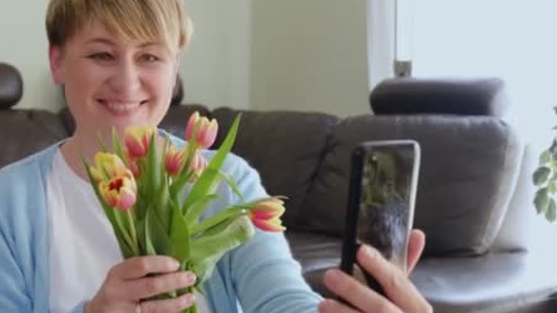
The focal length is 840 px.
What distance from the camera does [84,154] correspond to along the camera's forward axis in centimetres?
111

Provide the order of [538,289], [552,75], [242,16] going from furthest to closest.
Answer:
[242,16] → [552,75] → [538,289]

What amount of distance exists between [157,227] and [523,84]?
2.48m

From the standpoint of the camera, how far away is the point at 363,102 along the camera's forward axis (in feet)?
12.5

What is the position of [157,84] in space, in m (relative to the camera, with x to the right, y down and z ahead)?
(-0.15, -0.09, 1.03)

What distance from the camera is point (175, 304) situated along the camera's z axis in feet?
2.48

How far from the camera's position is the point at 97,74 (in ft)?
3.34

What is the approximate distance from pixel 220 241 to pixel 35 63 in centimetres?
323

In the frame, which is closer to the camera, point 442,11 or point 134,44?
point 134,44

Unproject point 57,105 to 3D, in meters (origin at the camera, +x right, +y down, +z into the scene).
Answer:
(-1.03, -0.24, 3.89)

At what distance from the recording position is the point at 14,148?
3.32 metres

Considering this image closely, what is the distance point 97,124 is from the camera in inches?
41.5

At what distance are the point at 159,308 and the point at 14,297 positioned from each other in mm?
334

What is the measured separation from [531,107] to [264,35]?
1758 millimetres

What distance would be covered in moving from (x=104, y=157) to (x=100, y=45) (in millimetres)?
328

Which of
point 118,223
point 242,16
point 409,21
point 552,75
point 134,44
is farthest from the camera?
point 242,16

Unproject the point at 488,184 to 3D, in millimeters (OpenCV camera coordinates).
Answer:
(669, 90, 2703)

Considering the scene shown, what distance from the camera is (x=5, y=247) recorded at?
103 cm

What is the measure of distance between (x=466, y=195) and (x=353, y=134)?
56cm

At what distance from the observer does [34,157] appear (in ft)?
3.81

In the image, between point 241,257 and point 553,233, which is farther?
point 553,233

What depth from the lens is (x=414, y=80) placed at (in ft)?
10.0

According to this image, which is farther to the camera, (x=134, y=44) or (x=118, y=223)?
(x=134, y=44)
